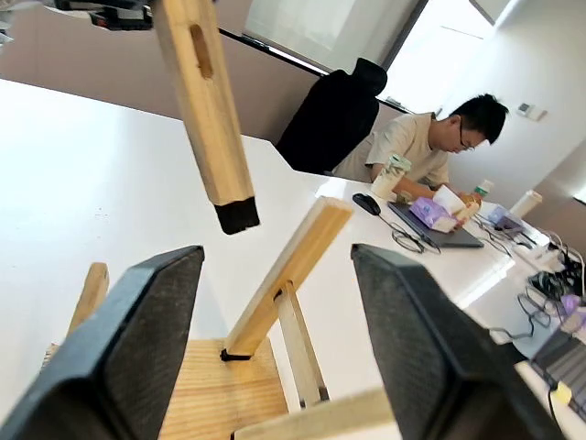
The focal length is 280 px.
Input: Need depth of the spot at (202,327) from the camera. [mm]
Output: Approximately 357 mm.
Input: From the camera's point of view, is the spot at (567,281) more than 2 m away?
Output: No.
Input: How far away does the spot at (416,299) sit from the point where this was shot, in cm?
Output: Maybe 6.6 cm.
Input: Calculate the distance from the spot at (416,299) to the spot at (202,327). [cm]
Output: I'd say 33.8 cm.
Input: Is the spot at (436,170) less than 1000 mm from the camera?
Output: No.
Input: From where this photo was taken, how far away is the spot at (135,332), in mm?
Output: Maybe 60 mm.
